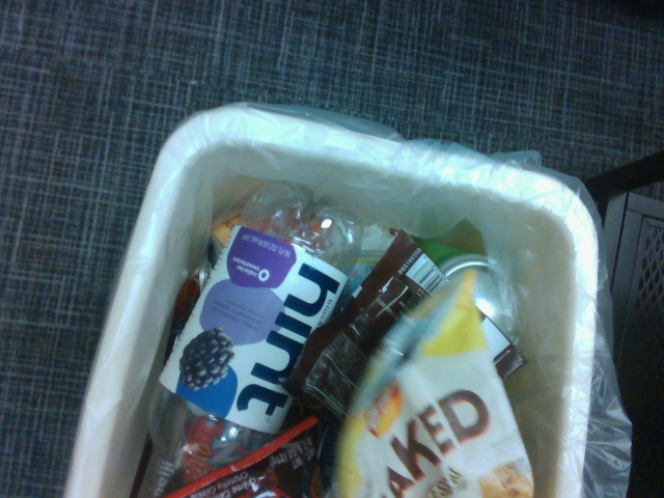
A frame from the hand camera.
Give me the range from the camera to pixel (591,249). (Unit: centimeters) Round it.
approx. 33 centimeters

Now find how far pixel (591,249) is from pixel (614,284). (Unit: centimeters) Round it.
approx. 34 centimeters

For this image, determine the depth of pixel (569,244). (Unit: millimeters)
approx. 333 millimeters

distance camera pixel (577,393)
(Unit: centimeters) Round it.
approx. 32 centimeters

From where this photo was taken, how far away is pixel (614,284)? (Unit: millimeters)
approx. 633 millimeters

